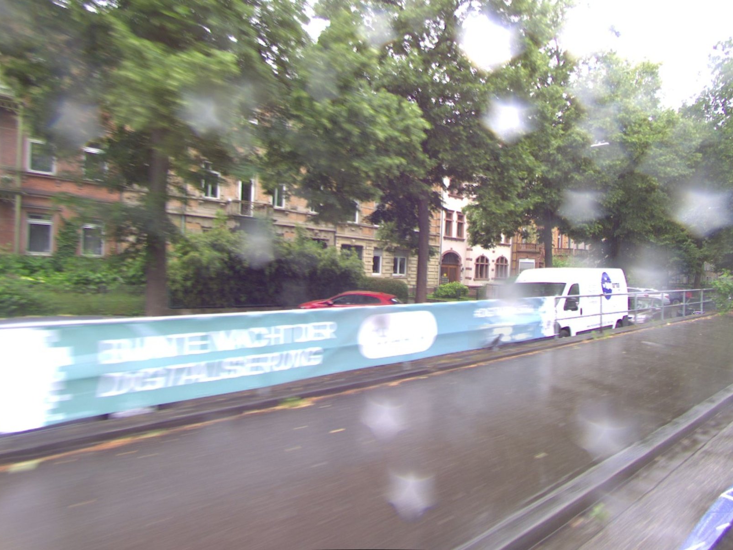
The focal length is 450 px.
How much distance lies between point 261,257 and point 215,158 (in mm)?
13002

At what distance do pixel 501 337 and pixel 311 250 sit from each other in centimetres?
1646

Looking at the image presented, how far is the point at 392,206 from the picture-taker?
1884 centimetres

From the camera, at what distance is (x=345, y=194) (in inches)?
456

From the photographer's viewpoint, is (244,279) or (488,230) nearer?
(244,279)

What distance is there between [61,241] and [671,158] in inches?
1190

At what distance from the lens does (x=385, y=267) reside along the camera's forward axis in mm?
35242

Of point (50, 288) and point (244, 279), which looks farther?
point (244, 279)

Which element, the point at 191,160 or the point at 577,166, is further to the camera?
the point at 577,166

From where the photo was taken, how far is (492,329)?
6955 millimetres

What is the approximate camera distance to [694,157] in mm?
23651

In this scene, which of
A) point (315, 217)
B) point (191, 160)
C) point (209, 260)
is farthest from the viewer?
point (209, 260)

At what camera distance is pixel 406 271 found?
3716cm

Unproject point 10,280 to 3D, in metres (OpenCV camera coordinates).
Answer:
(-11.87, 0.16, 15.27)

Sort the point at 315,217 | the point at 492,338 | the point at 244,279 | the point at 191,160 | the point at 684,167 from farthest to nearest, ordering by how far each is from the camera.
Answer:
the point at 684,167
the point at 244,279
the point at 315,217
the point at 191,160
the point at 492,338

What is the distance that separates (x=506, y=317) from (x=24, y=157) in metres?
22.5

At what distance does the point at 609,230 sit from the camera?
33.0 meters

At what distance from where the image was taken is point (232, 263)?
19322mm

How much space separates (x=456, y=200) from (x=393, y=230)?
19.3m

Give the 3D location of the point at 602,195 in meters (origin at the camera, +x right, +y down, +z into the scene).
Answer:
(11.78, -3.84, 22.53)

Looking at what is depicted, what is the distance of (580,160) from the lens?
2264 centimetres

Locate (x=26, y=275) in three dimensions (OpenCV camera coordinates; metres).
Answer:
(-13.51, 0.03, 18.22)

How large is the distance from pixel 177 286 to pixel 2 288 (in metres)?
5.33
